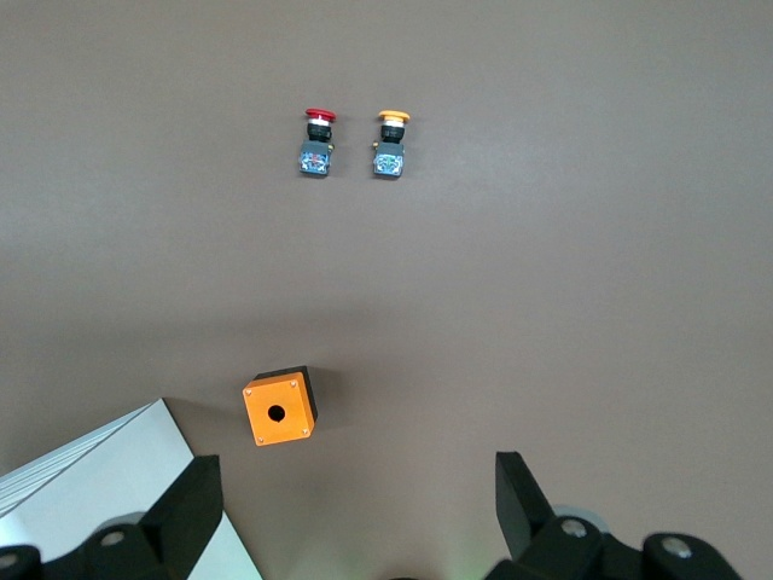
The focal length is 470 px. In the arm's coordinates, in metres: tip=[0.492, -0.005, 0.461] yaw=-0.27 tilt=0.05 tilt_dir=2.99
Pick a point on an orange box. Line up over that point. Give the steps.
Orange box: at (278, 398)
Where the gripper would land: (394, 294)
Error right in the picture ≈ -0.144 m
Error up in the picture ≈ -0.121 m
Picture right, in the arm's axes = (cos(yaw), sin(yaw)) = (cos(-0.27), sin(-0.27)) = (0.964, -0.267)
Picture up, in the arm's axes = (-sin(yaw), cos(yaw)) = (0.267, 0.964)
Move = error right × picture right + error up × picture up = -0.144 × (0.964, -0.267) + (-0.121) × (0.267, 0.964) = (-0.171, -0.078) m
Target = tip + move = (0.492, -0.005) + (-0.171, -0.078) = (0.321, -0.083) m
Distance to move = √((-0.171)² + (-0.078)²) = 0.188 m
Already lined up (within 0.02 m)? 0.188 ≥ 0.02, so no
